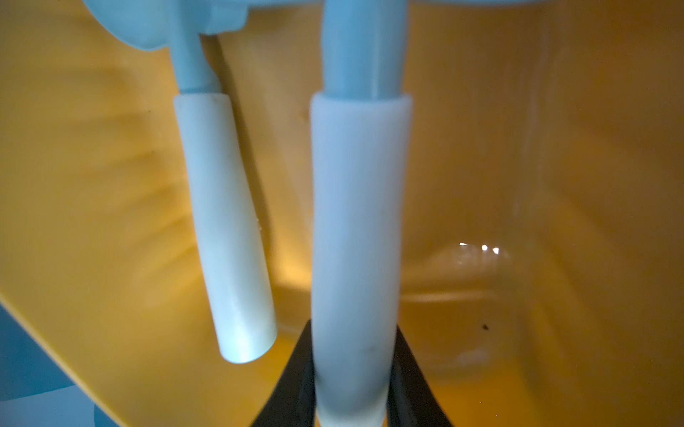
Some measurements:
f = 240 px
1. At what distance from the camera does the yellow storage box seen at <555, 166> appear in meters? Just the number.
0.062
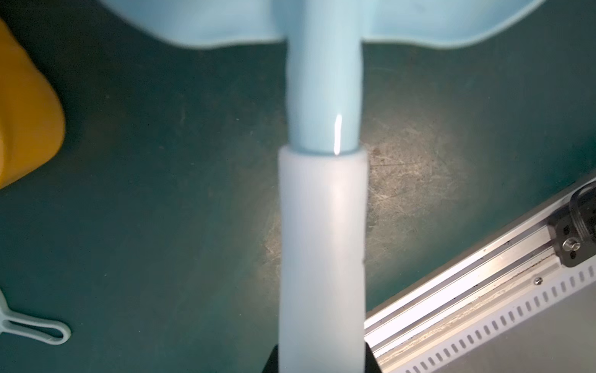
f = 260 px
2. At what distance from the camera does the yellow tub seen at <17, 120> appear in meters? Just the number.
0.162
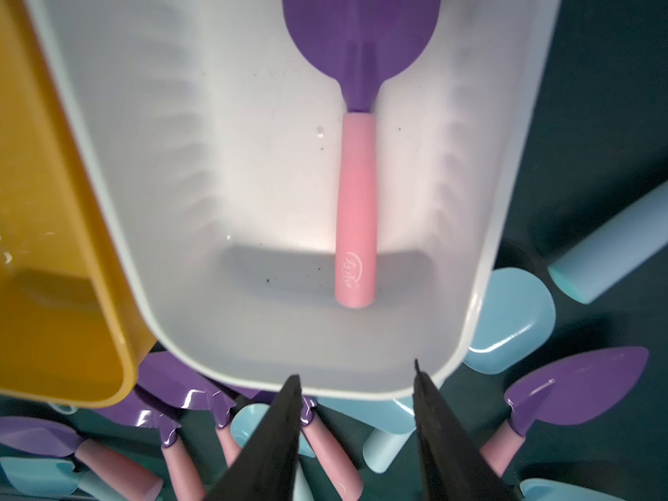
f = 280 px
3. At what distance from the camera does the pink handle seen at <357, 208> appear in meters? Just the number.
0.151
